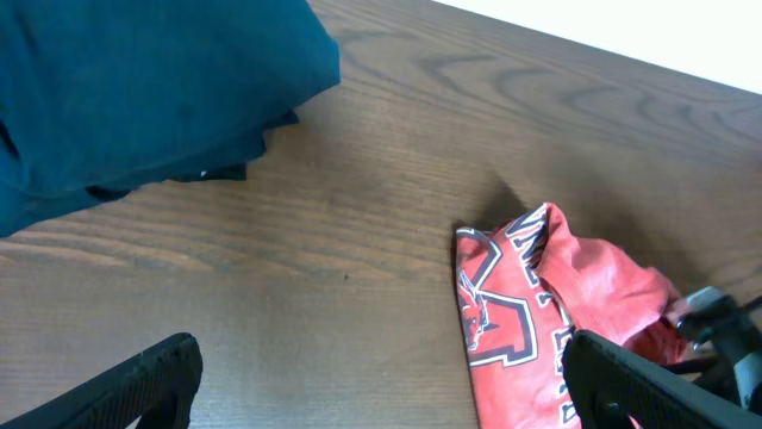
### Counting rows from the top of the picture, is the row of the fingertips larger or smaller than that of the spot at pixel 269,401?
Smaller.

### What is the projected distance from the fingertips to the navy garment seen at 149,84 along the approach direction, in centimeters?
17.9 cm.

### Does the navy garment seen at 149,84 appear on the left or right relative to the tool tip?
Left.

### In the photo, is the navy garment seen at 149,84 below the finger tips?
No.

